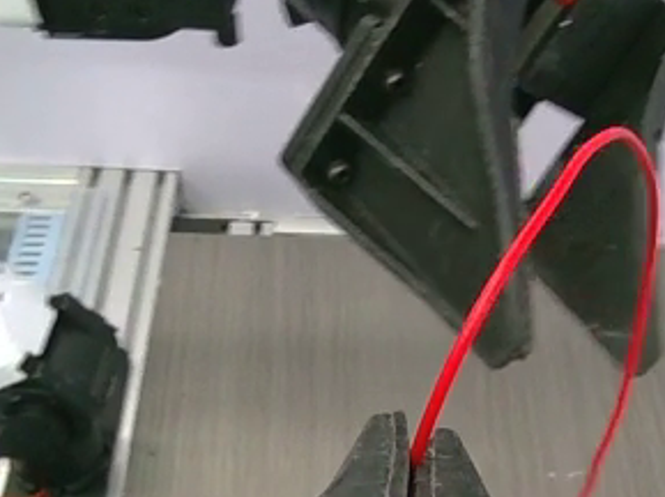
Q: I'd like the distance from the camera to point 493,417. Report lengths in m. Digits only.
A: 0.696
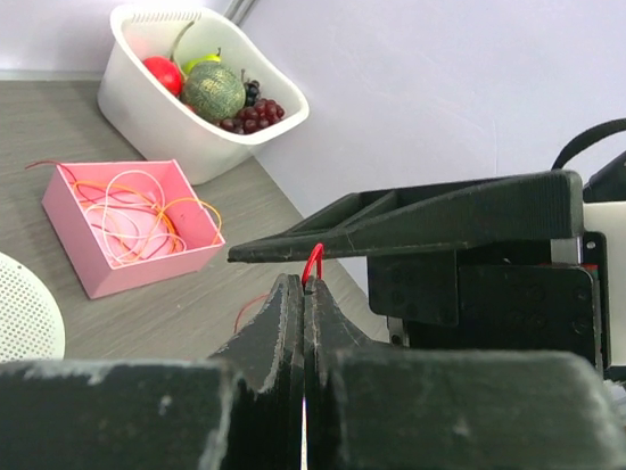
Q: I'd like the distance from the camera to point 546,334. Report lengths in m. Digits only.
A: 0.159
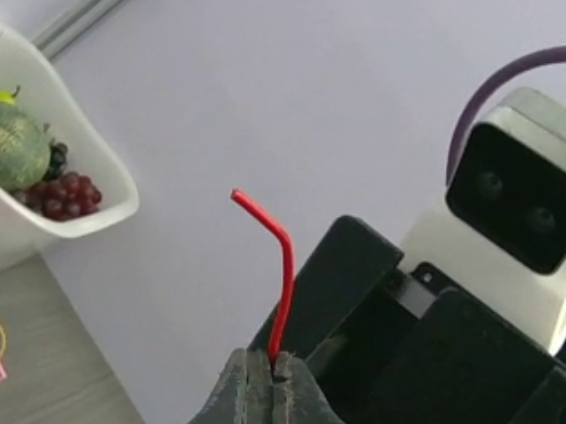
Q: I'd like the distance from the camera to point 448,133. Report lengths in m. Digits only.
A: 0.892
